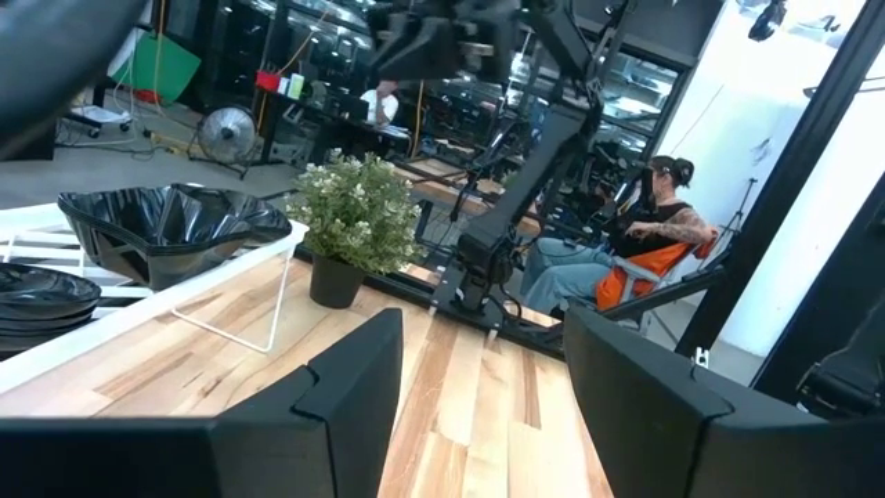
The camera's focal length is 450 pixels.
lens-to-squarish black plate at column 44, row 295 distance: 216 millimeters
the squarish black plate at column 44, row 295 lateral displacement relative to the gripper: 205 millimeters to the left
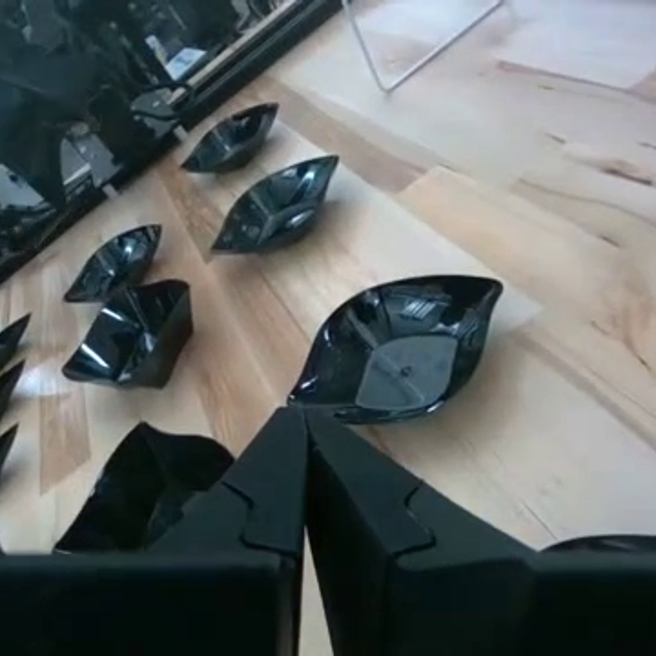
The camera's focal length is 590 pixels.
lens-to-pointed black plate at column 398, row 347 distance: 278 millimeters
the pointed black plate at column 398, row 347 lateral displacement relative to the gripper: 60 millimeters to the right
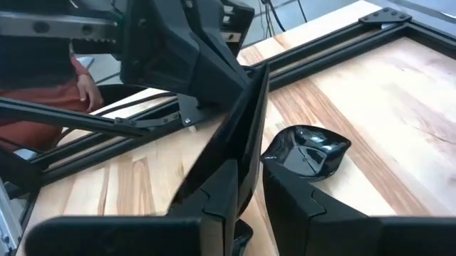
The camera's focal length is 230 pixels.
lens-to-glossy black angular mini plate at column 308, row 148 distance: 299 millimeters
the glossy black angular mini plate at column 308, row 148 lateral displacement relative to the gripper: 92 millimeters to the right
